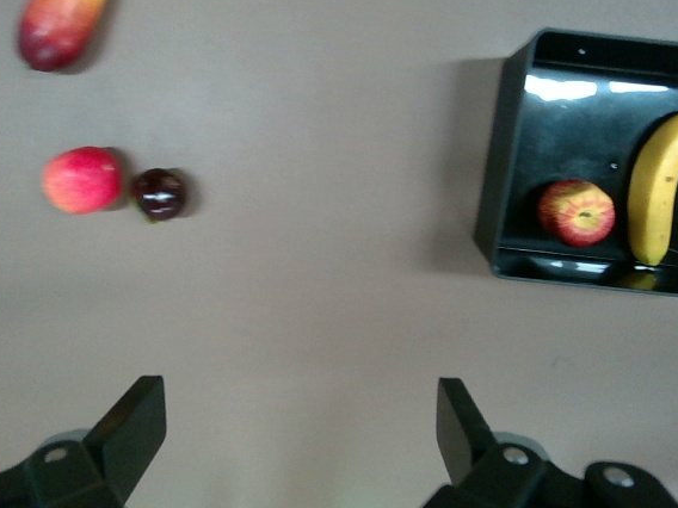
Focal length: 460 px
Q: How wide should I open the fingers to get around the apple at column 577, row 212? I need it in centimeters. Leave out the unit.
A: 7.9
